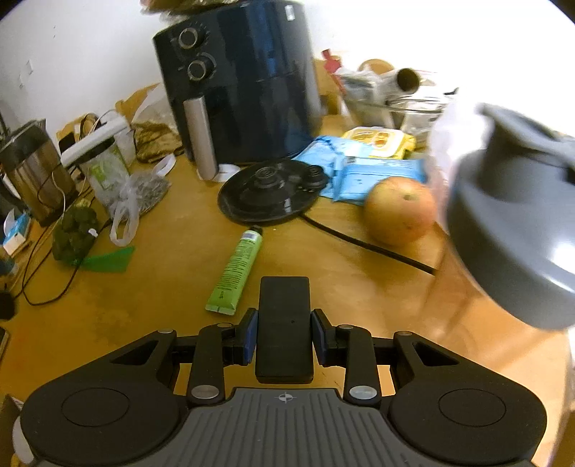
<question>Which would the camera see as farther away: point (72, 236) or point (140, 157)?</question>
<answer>point (140, 157)</answer>
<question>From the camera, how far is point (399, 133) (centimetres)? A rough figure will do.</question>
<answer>36</answer>
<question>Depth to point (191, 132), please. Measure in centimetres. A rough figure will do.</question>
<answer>34</answer>
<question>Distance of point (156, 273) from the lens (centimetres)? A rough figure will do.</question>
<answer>30</answer>
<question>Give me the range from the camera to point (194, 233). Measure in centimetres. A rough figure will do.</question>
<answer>34</answer>
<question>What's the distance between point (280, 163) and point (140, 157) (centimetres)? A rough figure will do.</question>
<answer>42</answer>
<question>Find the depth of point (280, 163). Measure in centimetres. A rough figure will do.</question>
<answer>38</answer>
